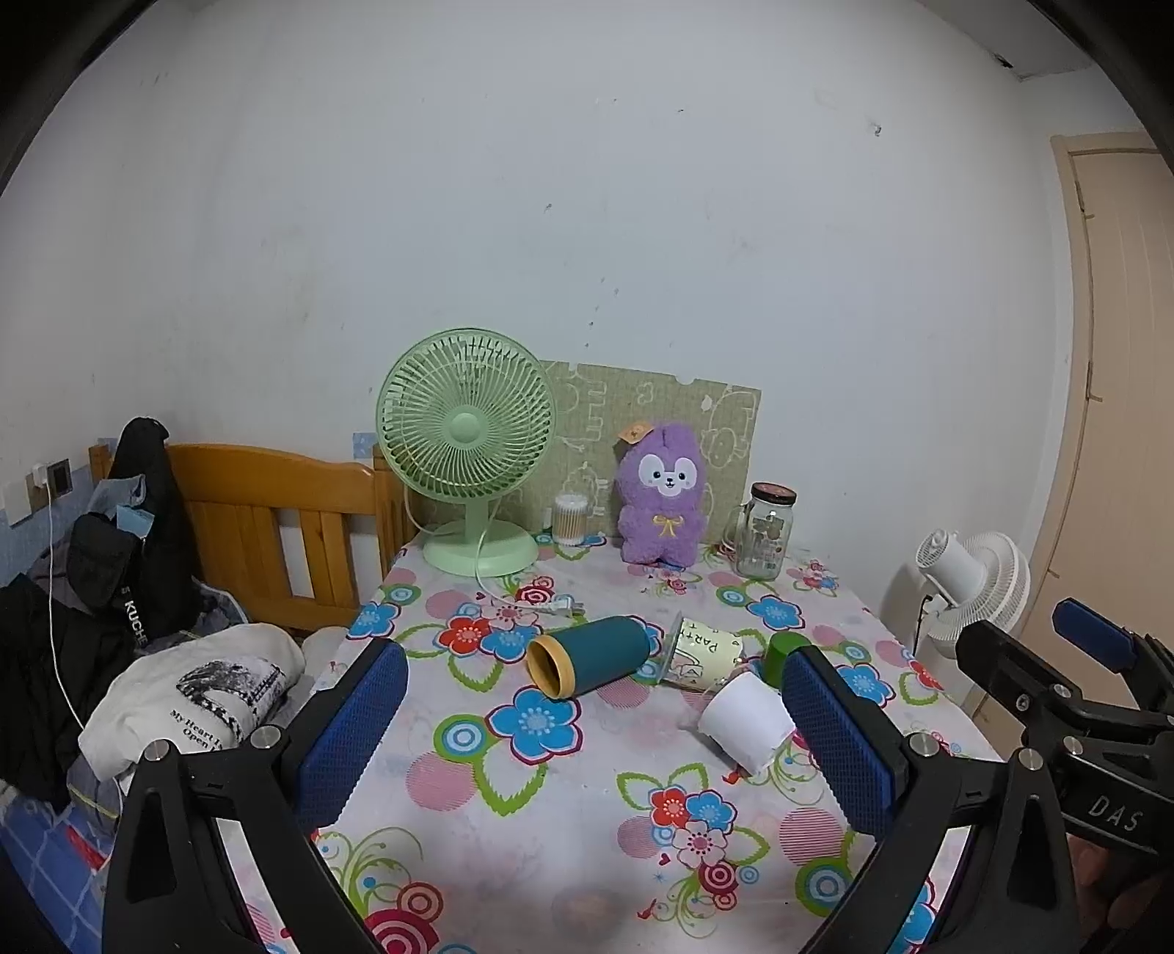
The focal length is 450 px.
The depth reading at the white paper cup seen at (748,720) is 31 cm.
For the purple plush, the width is 13 cm.
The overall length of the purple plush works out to 21 cm.
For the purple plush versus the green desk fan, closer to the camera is the green desk fan.
